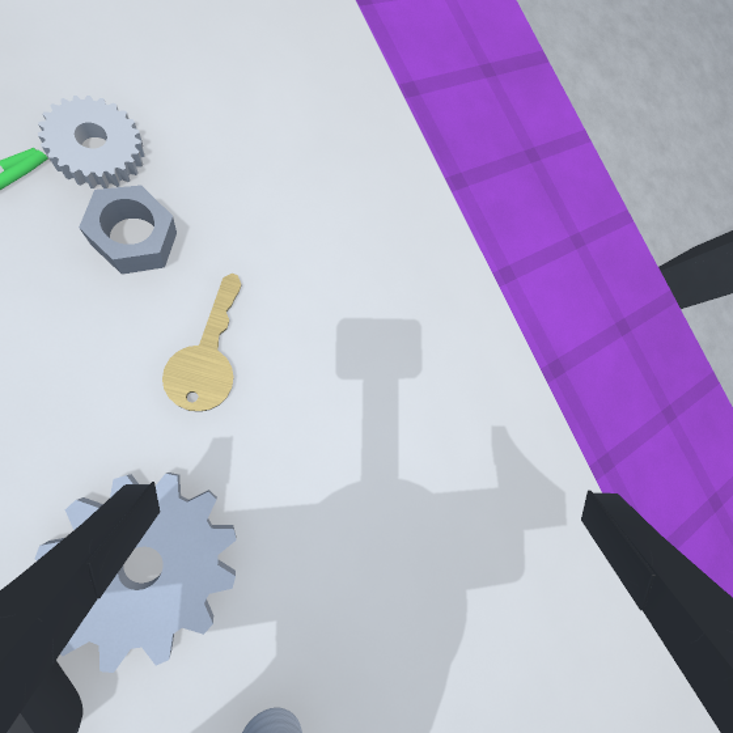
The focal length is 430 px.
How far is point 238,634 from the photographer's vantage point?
0.488 ft

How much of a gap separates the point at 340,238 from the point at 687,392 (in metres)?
0.205

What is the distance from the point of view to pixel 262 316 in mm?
171

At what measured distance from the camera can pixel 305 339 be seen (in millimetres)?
174

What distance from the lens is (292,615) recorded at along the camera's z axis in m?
0.155

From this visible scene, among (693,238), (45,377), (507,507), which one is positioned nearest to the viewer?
(45,377)

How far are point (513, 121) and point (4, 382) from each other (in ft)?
0.845

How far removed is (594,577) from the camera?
0.196 m

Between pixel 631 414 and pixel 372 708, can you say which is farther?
pixel 631 414

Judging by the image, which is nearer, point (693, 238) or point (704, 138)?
point (693, 238)

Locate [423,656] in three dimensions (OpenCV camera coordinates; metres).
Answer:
(0.022, 0.112, 0.166)

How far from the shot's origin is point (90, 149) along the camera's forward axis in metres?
0.155

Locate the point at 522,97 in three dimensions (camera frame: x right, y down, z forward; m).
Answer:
(0.086, -0.148, 0.237)

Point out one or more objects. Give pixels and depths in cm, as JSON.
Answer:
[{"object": "gear", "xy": [169, 592], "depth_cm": 13.8}, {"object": "nut", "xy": [121, 210], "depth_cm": 15.5}, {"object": "key", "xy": [204, 359], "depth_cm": 15.8}]

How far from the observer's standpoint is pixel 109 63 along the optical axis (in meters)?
0.170

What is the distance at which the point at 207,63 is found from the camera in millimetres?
183

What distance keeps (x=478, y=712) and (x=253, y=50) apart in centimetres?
29.2

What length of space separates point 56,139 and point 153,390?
3.72 inches
